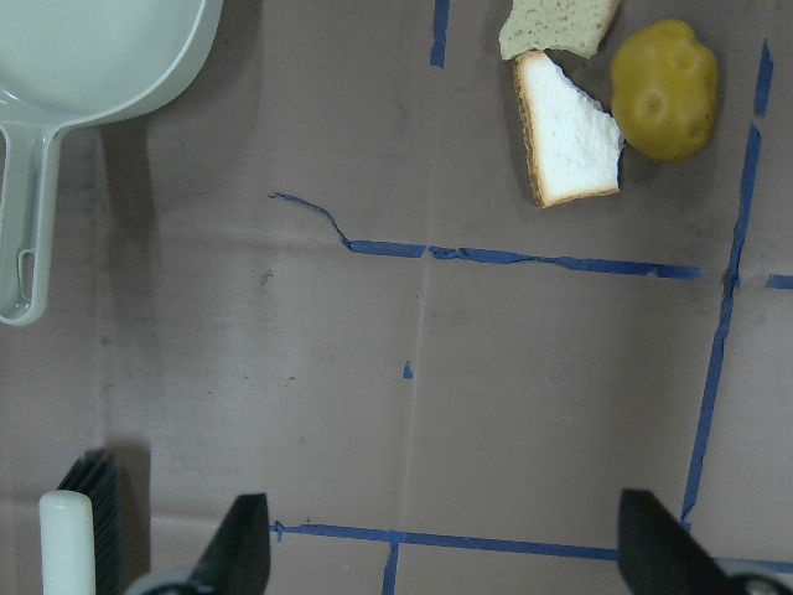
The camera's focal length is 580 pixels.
[request] Please say if the brush handle located at [65, 511] is on the left or right of the tool.
[reply] left
[request] Please say if the pale green dustpan located at [83, 62] is on the left or right of the tool.
[reply] left
[request] Please say if the tan bread chunk located at [574, 25] is on the left or right of the tool.
[reply] right
[request] How much more forward travel do the fingers need to be level with the pale green dustpan located at [83, 62]? Give it in inches.
[reply] 11.2 inches
[request] Teleop question: on the wrist feed, do I drive up or down to aim at the tan bread chunk located at [574, 25]?
[reply] up
[request] For pointing straight at the brush handle located at [65, 511], is the needed shift up or down in the camera frame?
[reply] down
